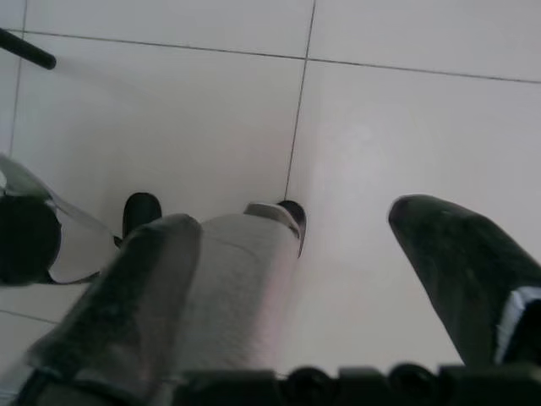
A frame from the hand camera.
Input: Taking depth into account, what's the distance between the surface at (434, 277) and the surface at (190, 42)?
Output: 25 inches
Input: Taking depth into account, what's the distance between the surface at (538, 135) and the surface at (472, 134)?
Output: 4 inches
Input: Taking depth into account, what's the distance between the surface at (17, 46) and the surface at (456, 214)?
Output: 27 inches
Input: Please report the distance between the lens and the surface at (538, 135).
Output: 23 inches
Input: Estimate the distance between the camera and the surface at (456, 214).
Output: 3 inches
